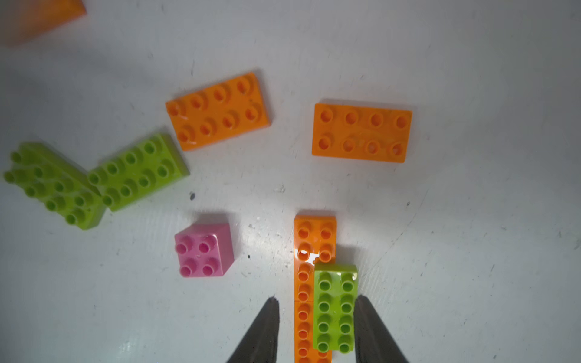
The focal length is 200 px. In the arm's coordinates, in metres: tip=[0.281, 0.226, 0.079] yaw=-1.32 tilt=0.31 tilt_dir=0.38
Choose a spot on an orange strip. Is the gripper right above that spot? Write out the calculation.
Orange strip: at (303, 282)
Going straight down, the gripper lands at: (304, 249)
Offset right in the picture ≈ -0.001 m
Offset up in the picture ≈ -0.024 m
Picture right, in the arm's axes = (cos(yaw), sin(yaw)) = (cos(-1.32), sin(-1.32)) = (0.248, -0.969)
Picture up, in the arm's axes = (-sin(yaw), cos(yaw)) = (0.969, 0.248)
Move = offset right · picture right + offset up · picture up = -0.001 · (0.248, -0.969) + (-0.024) · (0.969, 0.248) = (-0.024, -0.005) m
New position = tip + move = (0.281, 0.226) + (-0.024, -0.005) = (0.257, 0.221) m
Distance to move = √((-0.024)² + (-0.005)²) = 0.025 m
Lined up (within 0.02 m)? 0.025 ≥ 0.02, so no
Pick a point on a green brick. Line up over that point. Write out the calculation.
Green brick: at (335, 307)
Going straight down, the gripper lands at: (304, 249)
Offset right in the picture ≈ 0.022 m
Offset up in the picture ≈ -0.039 m
Picture right, in the arm's axes = (cos(yaw), sin(yaw)) = (cos(-1.32), sin(-1.32)) = (0.248, -0.969)
Picture up, in the arm's axes = (-sin(yaw), cos(yaw)) = (0.969, 0.248)
Move = offset right · picture right + offset up · picture up = 0.022 · (0.248, -0.969) + (-0.039) · (0.969, 0.248) = (-0.032, -0.031) m
New position = tip + move = (0.281, 0.226) + (-0.032, -0.031) = (0.249, 0.195) m
Distance to move = √((-0.032)² + (-0.031)²) = 0.045 m
Lined up to begin with (within 0.02 m)? 0.045 ≥ 0.02, so no
